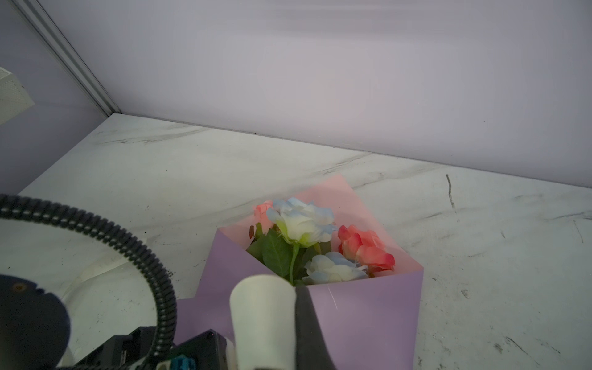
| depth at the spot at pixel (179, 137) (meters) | 0.50 |
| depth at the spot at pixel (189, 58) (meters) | 0.42 |
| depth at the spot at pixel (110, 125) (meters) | 0.55 |
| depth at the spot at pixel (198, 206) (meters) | 0.38 |
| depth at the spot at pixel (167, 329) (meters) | 0.10 |
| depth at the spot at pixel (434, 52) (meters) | 0.30 |
